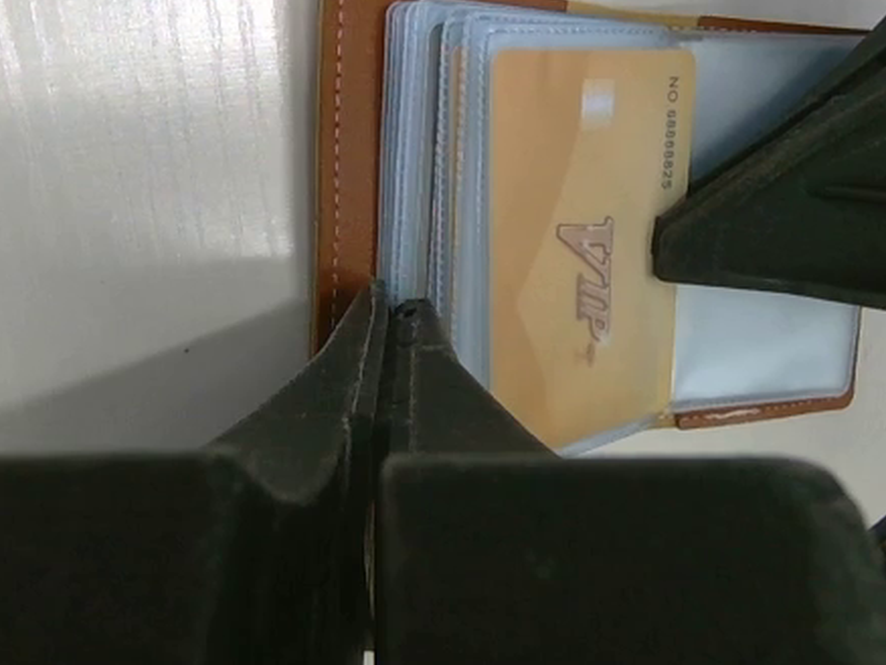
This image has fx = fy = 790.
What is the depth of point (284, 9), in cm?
14.3
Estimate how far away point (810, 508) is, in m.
0.032
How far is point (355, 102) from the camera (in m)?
0.147
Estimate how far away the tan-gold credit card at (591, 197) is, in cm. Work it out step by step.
Real span: about 8.5 cm
Edges: (588, 438), (593, 52)
Span in pixels = sqrt((593 - 588)^2 + (438 - 52)^2) = 386 px
Distance from the camera = focal length * real span / span in pixels = 790 * 8.5 / 386 = 17.4 cm
